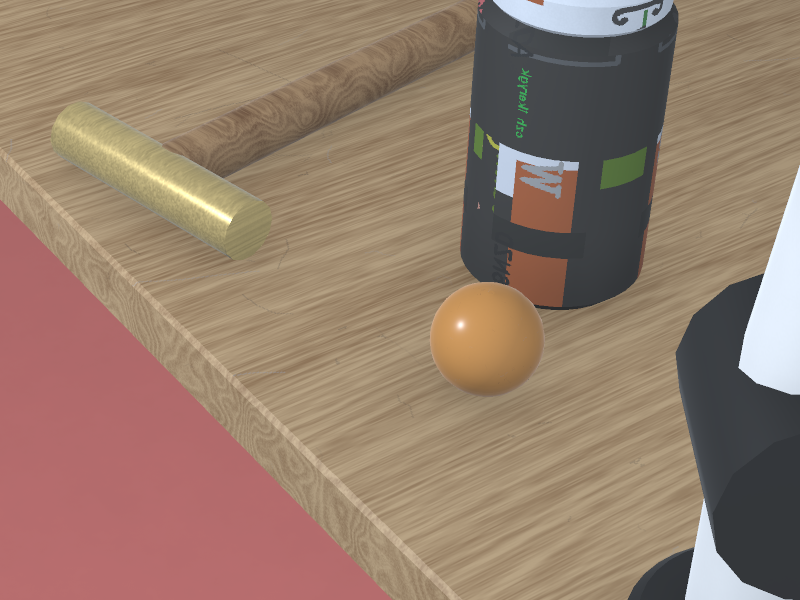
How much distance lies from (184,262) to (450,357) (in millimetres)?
140

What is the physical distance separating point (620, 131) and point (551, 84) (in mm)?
34

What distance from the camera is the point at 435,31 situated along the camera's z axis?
0.871 meters

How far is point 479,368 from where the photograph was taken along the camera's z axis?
2.174 feet

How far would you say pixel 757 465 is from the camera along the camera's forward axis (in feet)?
1.526

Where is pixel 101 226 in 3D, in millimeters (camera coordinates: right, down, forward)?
(-125, -31, 768)

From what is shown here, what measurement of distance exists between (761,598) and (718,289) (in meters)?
0.257

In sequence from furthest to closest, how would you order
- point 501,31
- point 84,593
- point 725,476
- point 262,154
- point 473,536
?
point 84,593 > point 262,154 > point 501,31 > point 473,536 > point 725,476

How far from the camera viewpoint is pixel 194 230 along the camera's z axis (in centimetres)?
75.1

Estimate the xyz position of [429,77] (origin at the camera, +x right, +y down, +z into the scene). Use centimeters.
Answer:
(1.4, -10.7, 88.3)

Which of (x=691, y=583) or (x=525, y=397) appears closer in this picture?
(x=691, y=583)

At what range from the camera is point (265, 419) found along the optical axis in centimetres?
67.6

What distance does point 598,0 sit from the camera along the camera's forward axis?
0.652 m

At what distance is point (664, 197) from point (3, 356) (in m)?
1.466

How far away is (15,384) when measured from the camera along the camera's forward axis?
2106 mm

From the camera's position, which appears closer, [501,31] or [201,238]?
[501,31]

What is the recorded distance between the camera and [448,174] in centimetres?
81.3

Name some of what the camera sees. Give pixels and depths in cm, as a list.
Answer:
- hammer (252,133): 79.5 cm
